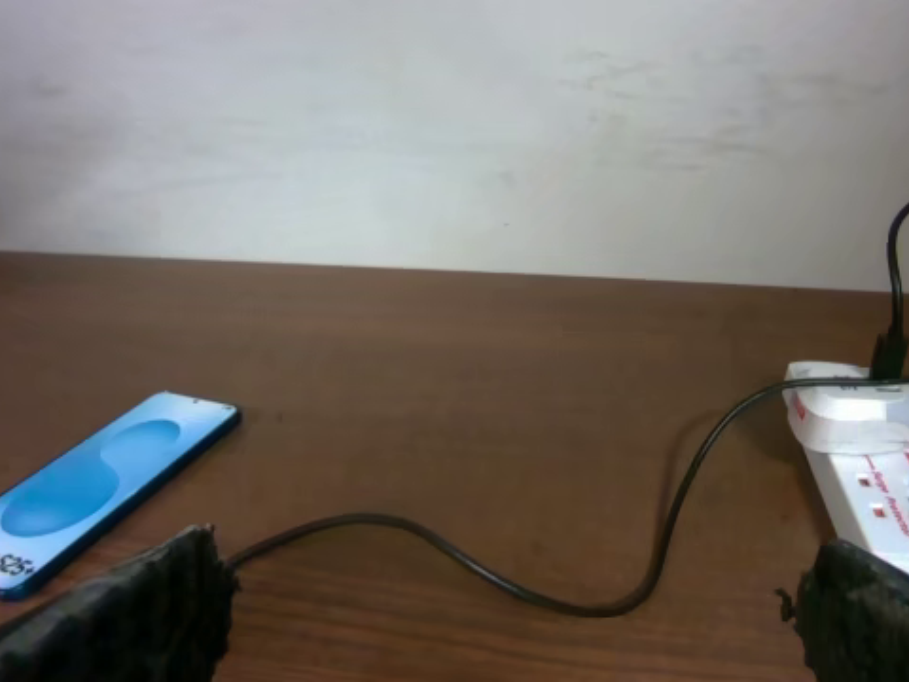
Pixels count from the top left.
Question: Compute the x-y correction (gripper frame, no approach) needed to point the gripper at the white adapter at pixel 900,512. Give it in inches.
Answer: The sideways and vertical offset from the gripper's axis to the white adapter at pixel 900,512 is 7 in right and 5 in down.

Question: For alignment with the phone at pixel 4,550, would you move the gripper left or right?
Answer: The phone at pixel 4,550 is positioned to the gripper's left.

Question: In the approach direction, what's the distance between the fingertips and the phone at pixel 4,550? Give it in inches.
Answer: In the pointing direction, the distance still to close between the jaws and the phone at pixel 4,550 is 6 in.

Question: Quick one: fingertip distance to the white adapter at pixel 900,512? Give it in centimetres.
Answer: The gap from the gripper tips to the white adapter at pixel 900,512 is around 28 cm.

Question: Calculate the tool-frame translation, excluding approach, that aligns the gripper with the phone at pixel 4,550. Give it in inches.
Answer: The in-plane displacement from the gripper axis to the phone at pixel 4,550 amounts to 10 in left and 6 in down.

